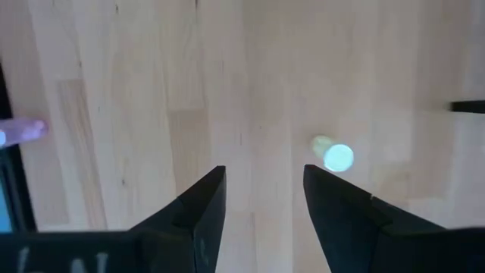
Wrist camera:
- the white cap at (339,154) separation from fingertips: 137 millimetres
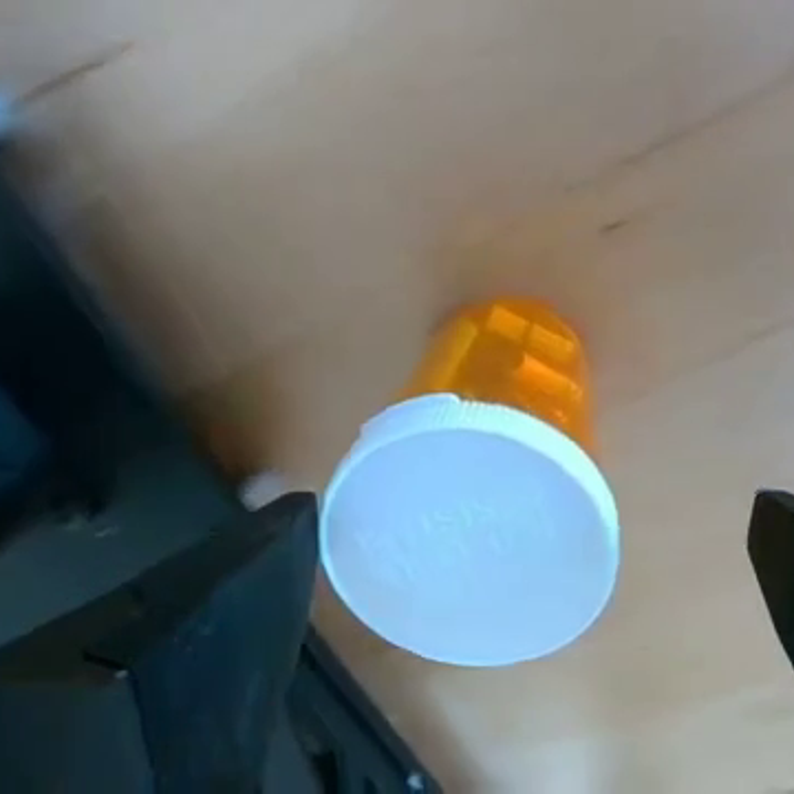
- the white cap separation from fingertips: 17 millimetres
